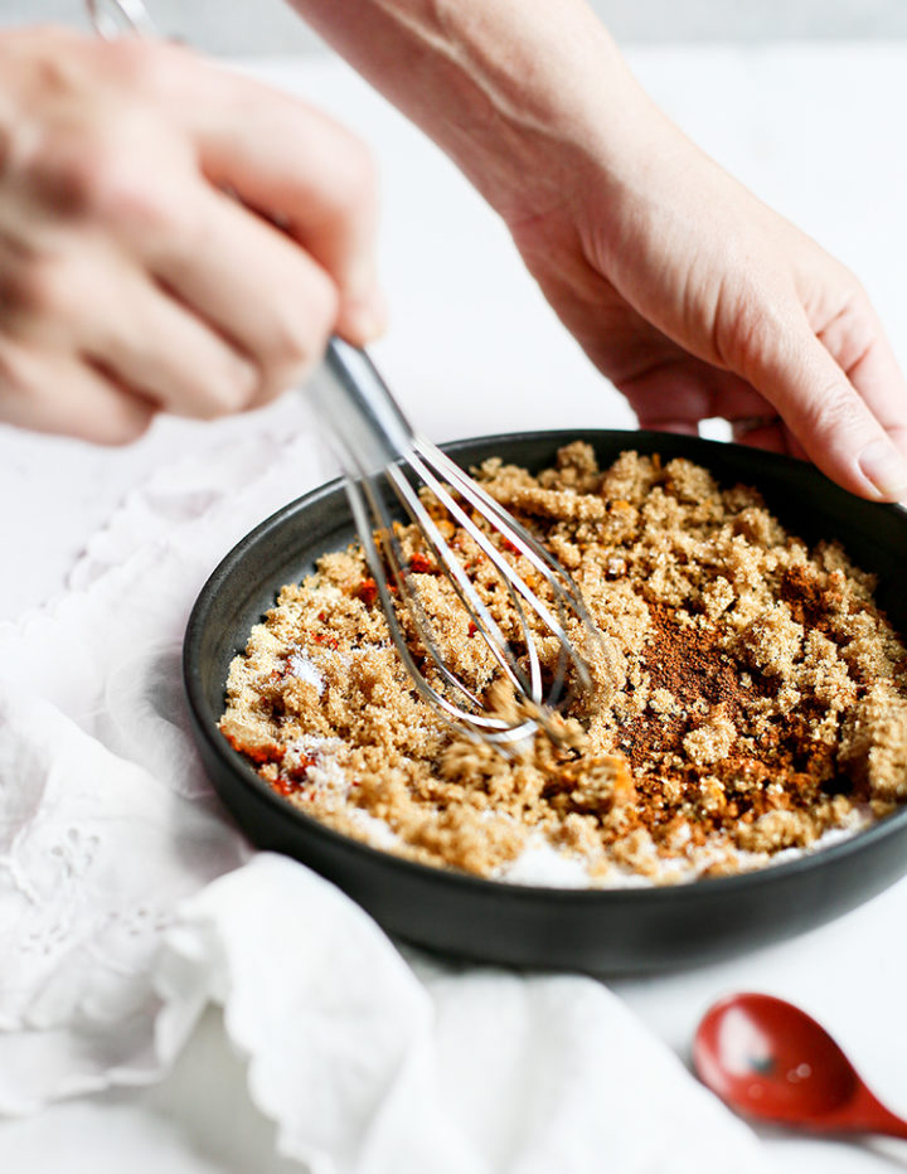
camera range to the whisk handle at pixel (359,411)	36.2 centimetres
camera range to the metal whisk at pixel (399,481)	40.8 centimetres
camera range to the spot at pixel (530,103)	53.0 centimetres
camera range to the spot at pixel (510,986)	36.7 centimetres
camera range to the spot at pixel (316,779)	40.7 centimetres
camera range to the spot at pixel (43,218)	31.8 centimetres
